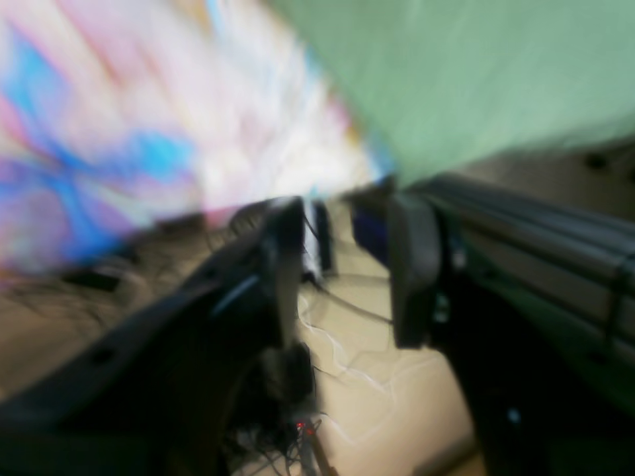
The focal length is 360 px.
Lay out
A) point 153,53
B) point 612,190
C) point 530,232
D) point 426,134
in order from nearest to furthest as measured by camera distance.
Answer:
point 153,53 < point 426,134 < point 530,232 < point 612,190

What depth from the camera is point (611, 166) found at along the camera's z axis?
1.41m

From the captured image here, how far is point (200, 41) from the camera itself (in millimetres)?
91

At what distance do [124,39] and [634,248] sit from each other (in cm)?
26.2

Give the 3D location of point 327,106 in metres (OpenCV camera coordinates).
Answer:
(0.003, -0.038, 0.105)

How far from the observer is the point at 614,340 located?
20.0 centimetres

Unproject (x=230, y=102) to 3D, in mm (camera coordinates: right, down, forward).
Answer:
(-22, -35, 96)

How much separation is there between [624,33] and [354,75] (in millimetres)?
141

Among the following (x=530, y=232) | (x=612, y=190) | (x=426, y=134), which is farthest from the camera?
(x=612, y=190)

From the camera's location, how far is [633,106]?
0.16m

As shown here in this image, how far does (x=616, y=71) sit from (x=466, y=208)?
6.18 inches

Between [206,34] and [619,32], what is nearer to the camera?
[206,34]

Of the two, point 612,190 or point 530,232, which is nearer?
point 530,232

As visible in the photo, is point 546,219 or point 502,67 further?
point 546,219

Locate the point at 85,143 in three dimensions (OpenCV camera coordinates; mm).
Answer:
(-53, -22, 89)

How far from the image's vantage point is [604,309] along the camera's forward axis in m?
0.20

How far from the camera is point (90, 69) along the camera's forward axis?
3.34 inches

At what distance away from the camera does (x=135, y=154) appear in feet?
0.30

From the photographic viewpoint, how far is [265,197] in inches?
4.22

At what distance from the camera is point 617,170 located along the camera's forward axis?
4.688 ft

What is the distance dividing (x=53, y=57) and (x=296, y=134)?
0.181 feet

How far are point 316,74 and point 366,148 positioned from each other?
26mm

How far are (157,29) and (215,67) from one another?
0.01 meters
